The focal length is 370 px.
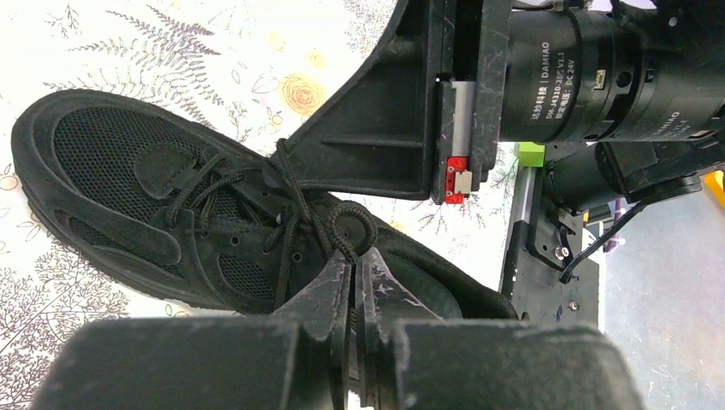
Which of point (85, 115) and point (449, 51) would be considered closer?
point (449, 51)

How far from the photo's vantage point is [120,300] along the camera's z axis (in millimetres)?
209

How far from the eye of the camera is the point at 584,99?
0.147m

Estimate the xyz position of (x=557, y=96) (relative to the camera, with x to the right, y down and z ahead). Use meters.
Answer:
(0.078, -0.045, 0.146)

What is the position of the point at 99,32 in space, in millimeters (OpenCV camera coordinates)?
(-183, -122, 251)

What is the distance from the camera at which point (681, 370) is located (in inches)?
16.75

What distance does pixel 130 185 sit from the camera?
0.168m

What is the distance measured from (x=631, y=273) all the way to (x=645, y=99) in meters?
0.382

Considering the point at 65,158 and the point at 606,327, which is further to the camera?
the point at 606,327

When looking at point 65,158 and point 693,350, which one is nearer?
point 65,158

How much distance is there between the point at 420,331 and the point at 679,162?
359 mm

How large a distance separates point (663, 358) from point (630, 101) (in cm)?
41.7

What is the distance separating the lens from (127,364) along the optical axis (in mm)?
31

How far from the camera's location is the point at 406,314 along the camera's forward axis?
0.257 feet

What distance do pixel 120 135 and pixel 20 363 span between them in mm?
126

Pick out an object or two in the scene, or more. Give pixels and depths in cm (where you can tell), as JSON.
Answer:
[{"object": "thin black laces", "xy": [291, 229]}, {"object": "lime green block", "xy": [530, 154], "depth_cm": 40.8}]

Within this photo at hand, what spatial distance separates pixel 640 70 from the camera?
0.142 m

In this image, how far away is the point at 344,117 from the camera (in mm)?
165
